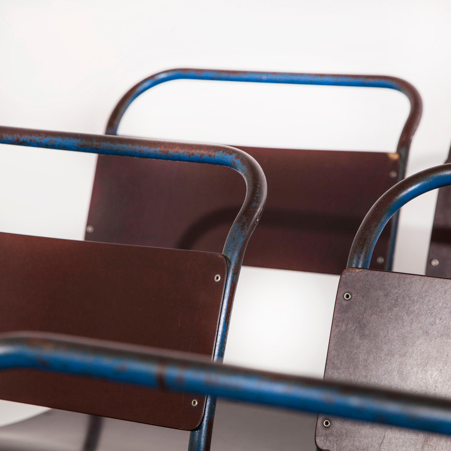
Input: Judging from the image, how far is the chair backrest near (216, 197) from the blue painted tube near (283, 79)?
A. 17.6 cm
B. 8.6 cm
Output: A
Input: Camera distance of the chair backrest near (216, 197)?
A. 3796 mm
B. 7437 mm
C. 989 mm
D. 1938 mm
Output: C
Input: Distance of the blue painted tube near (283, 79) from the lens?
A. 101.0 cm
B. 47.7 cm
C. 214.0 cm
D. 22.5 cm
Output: A
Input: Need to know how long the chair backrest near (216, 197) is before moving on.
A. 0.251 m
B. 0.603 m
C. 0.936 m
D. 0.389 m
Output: D
